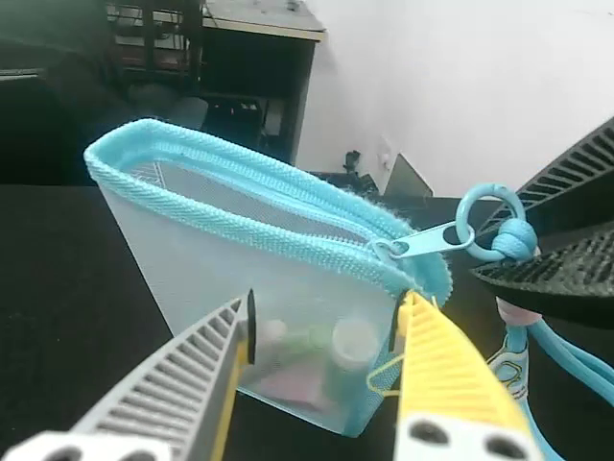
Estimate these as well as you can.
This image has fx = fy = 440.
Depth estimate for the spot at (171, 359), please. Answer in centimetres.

about 10.3 cm

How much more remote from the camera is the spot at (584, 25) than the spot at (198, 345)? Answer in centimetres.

about 57.6 cm

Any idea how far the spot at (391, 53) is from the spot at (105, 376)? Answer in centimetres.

about 123.0 cm

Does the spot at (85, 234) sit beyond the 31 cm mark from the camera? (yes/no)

yes

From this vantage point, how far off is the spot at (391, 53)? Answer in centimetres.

about 129.2 cm

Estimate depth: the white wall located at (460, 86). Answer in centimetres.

about 101.0 cm

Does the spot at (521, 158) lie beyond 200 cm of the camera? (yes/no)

no

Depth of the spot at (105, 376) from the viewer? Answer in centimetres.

about 31.1 cm

